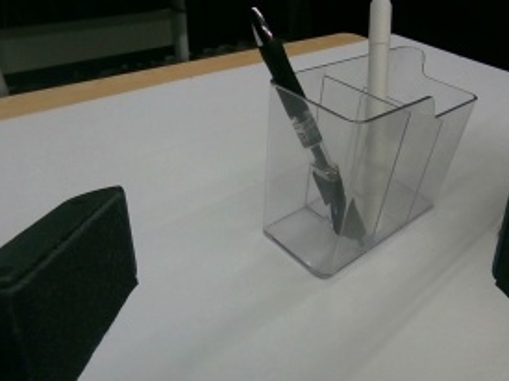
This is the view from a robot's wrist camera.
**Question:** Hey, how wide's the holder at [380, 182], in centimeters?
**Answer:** ~14.8 centimeters.

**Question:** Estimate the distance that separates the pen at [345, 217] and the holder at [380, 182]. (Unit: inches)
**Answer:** ~1.1 inches.

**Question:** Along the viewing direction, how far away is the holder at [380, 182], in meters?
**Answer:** ~0.220 meters.

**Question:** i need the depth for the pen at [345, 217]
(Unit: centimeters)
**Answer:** ~21.5 centimeters.

